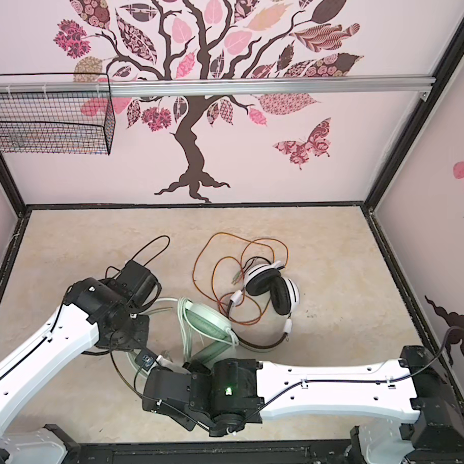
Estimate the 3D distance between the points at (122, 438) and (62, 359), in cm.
41.3
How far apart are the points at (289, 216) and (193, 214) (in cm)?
31.5
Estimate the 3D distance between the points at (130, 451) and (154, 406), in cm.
36.4
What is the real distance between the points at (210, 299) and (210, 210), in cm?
34.8
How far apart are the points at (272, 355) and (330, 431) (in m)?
0.196
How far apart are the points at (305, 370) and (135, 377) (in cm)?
26.8
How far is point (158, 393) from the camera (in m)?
0.497
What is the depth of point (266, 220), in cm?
119.7
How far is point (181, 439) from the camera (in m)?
0.798
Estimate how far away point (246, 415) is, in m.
0.471
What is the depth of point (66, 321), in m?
0.505
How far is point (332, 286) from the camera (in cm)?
104.4
